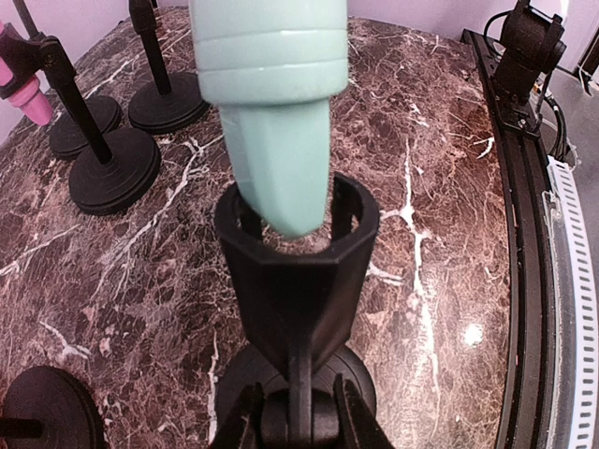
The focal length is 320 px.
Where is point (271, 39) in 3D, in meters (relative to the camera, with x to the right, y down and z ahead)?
(-0.003, -0.031, 0.047)

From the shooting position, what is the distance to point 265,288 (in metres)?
0.066

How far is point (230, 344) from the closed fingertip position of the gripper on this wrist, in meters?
0.148

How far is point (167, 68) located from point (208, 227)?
290mm

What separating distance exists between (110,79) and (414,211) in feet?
1.521

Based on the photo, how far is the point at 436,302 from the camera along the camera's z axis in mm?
242

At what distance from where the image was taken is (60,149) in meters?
0.317

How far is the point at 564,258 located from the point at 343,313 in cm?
32.9

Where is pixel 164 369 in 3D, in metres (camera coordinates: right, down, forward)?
(-0.098, 0.110, 0.217)

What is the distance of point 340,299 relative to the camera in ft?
0.230

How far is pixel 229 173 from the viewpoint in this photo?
30.8 cm

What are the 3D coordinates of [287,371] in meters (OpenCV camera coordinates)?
(-0.001, 0.036, 0.073)

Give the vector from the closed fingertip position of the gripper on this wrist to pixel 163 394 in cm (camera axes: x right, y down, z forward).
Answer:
(-10.0, 7.4, 11.5)

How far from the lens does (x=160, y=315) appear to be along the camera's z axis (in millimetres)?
238

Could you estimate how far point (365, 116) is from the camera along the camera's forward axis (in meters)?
0.349

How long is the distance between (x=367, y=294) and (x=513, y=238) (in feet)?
0.554

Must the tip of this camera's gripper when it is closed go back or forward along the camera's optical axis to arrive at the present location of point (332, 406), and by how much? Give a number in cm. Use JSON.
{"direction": "back", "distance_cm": 1.8}

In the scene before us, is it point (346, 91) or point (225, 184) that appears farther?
point (346, 91)

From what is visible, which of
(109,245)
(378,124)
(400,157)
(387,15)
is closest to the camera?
(109,245)

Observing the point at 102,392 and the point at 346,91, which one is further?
the point at 346,91

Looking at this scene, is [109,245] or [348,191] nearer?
[348,191]

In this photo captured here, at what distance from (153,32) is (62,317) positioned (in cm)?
29.5

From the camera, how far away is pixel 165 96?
1.140 ft

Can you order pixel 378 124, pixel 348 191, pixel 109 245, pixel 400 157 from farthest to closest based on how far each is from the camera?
pixel 378 124
pixel 400 157
pixel 109 245
pixel 348 191

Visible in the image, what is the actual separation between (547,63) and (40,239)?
62.4 centimetres

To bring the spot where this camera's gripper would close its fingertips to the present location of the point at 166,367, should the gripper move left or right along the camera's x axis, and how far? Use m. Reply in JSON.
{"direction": "left", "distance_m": 0.099}

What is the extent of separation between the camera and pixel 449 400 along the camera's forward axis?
0.660 feet
